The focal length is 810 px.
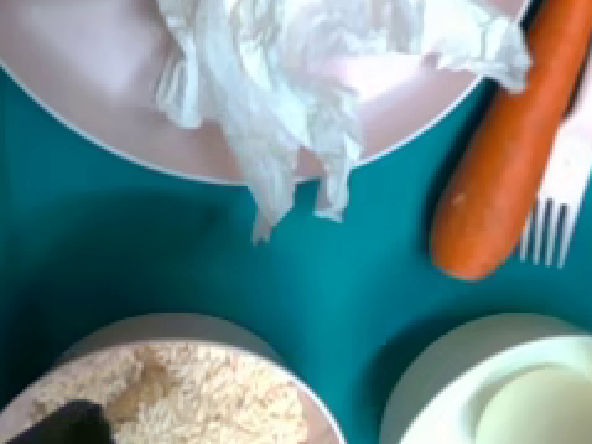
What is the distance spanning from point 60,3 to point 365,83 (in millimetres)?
100

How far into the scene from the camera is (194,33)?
0.225 metres

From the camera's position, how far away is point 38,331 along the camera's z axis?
0.290m

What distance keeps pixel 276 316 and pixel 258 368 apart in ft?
0.066

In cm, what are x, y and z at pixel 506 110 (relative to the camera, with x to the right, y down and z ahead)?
(7.2, -3.8, 26.5)

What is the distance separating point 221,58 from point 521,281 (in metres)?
0.151

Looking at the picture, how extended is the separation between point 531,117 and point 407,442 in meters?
0.128

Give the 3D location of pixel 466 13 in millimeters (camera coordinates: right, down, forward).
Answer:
(54, -65, 244)

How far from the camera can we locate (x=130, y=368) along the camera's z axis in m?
0.284

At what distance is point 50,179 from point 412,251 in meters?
0.128

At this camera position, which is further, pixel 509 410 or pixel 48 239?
pixel 509 410

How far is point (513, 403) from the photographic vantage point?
1.002 ft

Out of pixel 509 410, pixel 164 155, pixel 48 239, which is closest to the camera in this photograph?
pixel 164 155

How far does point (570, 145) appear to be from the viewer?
0.279 m

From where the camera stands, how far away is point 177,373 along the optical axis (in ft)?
0.933

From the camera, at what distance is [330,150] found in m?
0.251

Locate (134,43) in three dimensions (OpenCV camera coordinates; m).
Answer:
(-0.051, -0.057, 0.261)

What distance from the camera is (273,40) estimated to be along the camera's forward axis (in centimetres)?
23.3

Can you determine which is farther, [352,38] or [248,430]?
[248,430]

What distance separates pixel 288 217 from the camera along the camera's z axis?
0.288 metres

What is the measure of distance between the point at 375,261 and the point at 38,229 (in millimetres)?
116

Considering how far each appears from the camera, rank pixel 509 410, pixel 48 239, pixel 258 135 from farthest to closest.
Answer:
pixel 509 410, pixel 48 239, pixel 258 135
